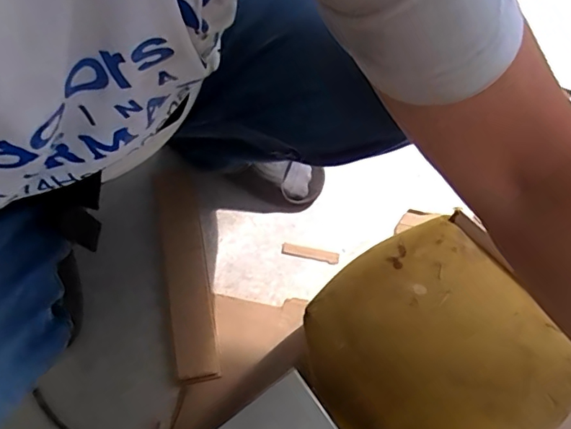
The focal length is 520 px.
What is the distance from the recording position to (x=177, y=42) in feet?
0.94

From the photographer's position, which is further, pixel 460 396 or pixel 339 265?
pixel 339 265

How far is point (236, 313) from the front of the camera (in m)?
0.75

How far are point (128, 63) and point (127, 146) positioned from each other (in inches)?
4.25

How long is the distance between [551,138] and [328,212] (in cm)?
52.1

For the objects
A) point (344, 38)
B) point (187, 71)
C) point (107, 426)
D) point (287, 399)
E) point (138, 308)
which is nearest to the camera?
point (344, 38)

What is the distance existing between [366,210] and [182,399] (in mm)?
390

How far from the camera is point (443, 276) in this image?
1.651ft

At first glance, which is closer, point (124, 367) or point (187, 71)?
point (187, 71)

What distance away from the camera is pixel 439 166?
0.35m

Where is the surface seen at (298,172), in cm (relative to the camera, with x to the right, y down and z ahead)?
(2.0, -6.4, 79.8)

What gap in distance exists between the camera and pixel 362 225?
32.21 inches

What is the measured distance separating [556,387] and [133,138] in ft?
1.39

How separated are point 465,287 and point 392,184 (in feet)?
1.13

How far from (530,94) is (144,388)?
0.61 meters

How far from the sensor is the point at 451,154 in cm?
33.9

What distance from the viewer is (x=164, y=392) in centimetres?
71.1

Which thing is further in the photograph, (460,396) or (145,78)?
(460,396)

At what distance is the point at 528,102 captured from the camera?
31.2cm

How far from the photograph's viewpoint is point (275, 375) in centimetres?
71.2

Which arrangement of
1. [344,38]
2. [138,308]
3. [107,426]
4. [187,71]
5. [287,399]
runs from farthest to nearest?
[138,308] → [107,426] → [287,399] → [187,71] → [344,38]

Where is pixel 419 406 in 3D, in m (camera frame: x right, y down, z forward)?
(0.123, 0.176, 0.478)

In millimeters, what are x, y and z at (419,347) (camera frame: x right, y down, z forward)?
(125, 124, 486)
